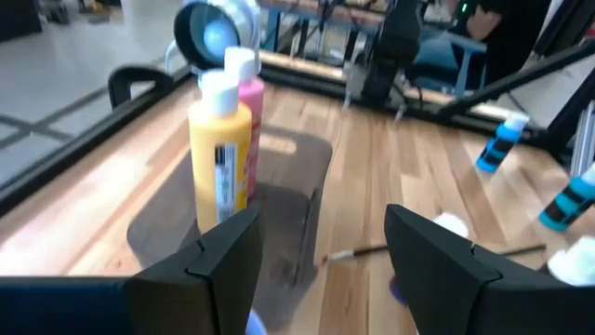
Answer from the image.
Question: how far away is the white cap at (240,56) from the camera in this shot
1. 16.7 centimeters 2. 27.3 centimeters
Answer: 2

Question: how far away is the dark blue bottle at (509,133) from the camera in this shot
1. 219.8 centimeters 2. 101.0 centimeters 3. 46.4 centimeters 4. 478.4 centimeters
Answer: 3

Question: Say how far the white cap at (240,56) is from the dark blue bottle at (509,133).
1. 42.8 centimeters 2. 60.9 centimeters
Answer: 1

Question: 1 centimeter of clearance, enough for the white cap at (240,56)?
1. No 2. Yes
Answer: 1

